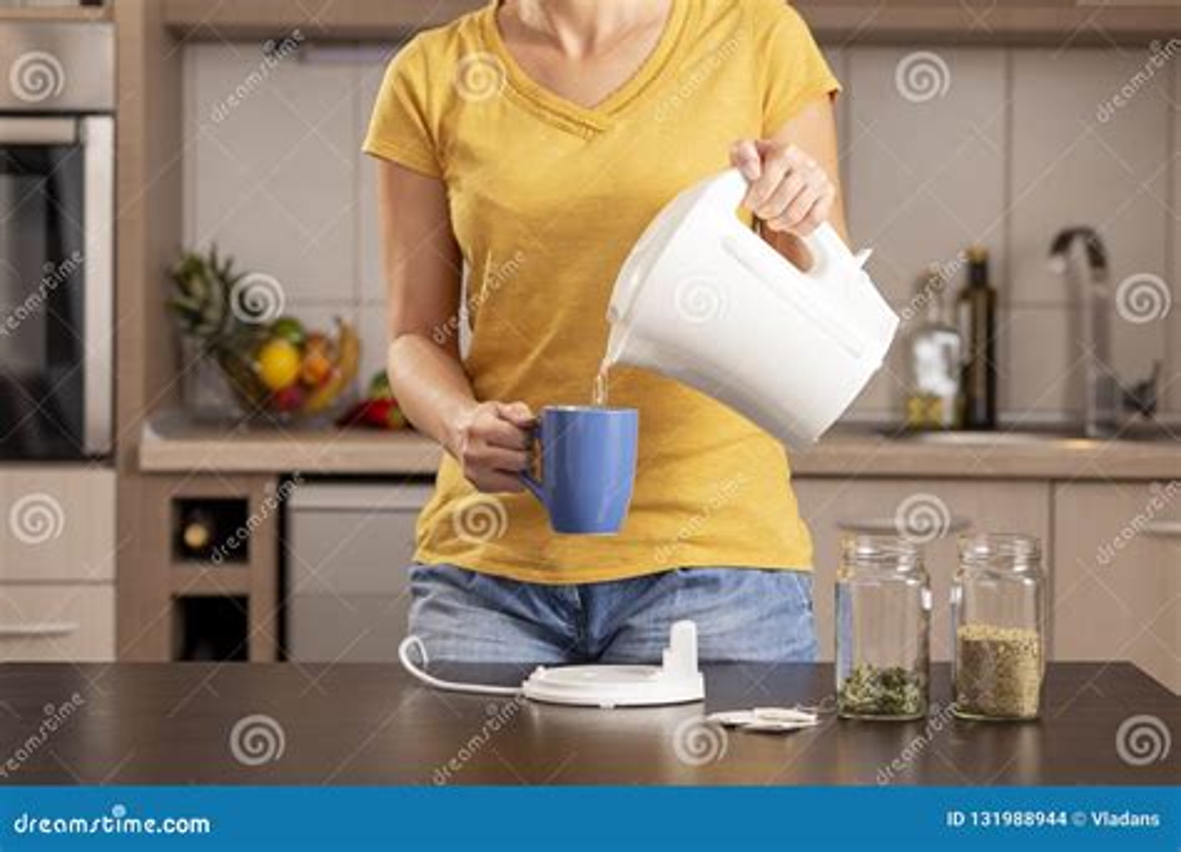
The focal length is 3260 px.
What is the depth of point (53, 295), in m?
4.56
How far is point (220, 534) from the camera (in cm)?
455.4
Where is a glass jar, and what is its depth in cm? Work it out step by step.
Location: (883, 629)
Endpoints: (880, 536), (883, 718)
Apparent span = √((883 − 880)² + (718 − 536)²) = 182 px
Actual span ≈ 14.5 cm
Distance = focal length × actual span / apparent span = 3260 × 14.5 / 182 = 259.7 cm
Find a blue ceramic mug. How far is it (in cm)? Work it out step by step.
Location: (586, 467)
Endpoints: (579, 534), (591, 409)
Apparent span = √((591 − 579)² + (534 − 409)²) = 126 px
Actual span ≈ 10.1 cm
Distance = focal length × actual span / apparent span = 3260 × 10.1 / 126 = 261.3 cm
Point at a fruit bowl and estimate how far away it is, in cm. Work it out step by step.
Location: (292, 369)
Endpoints: (222, 372), (357, 364)
Apparent span = √((357 − 222)² + (372 − 364)²) = 135 px
Actual span ≈ 19.9 cm
Distance = focal length × actual span / apparent span = 3260 × 19.9 / 135 = 480.5 cm
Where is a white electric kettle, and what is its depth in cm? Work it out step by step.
Location: (748, 315)
Endpoints: (631, 255), (870, 374)
Apparent span = √((870 − 631)² + (374 − 255)²) = 267 px
Actual span ≈ 21.7 cm
Distance = focal length × actual span / apparent span = 3260 × 21.7 / 267 = 265.0 cm
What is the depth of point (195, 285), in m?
4.80
